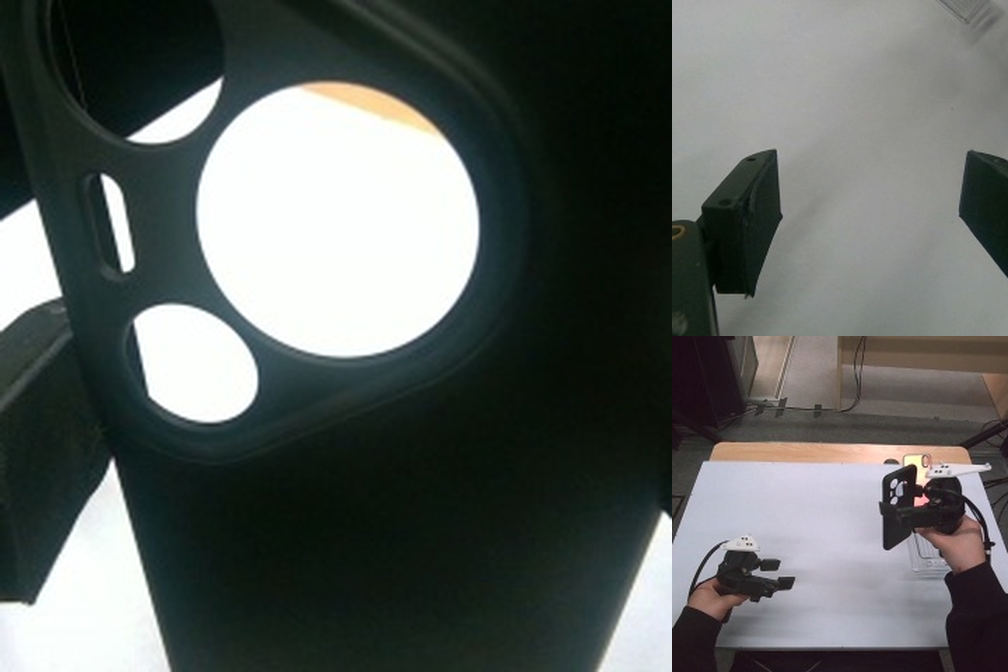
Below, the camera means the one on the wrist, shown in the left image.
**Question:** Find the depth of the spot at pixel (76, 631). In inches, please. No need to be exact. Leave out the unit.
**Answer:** 11

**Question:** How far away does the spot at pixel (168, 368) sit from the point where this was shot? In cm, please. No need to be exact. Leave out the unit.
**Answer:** 38

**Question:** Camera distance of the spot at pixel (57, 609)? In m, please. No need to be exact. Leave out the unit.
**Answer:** 0.29

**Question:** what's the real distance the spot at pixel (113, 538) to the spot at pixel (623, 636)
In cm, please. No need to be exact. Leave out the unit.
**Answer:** 24

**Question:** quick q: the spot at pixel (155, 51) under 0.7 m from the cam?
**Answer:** no

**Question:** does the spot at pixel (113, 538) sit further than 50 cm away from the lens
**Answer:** no

